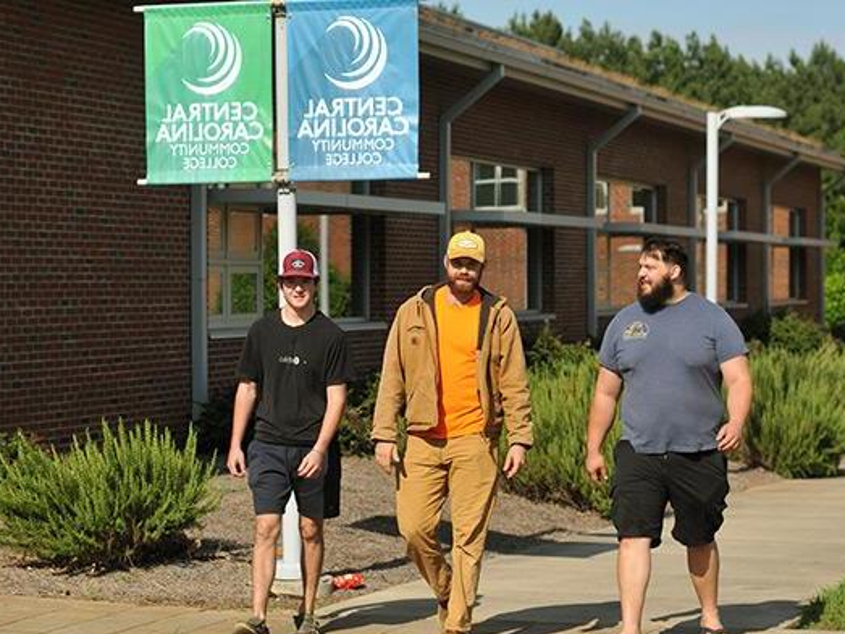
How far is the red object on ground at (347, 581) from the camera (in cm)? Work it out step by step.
Edges: (332, 582), (364, 580)
Actual span: about 20.2 cm
Span in the image = sqrt((364 - 332)^2 + (582 - 580)^2) = 32 px
Focal length: about 1930 px
Distance from the camera = focal length * actual span / span in the image = 1930 * 20.2 / 32 = 1218.3 cm
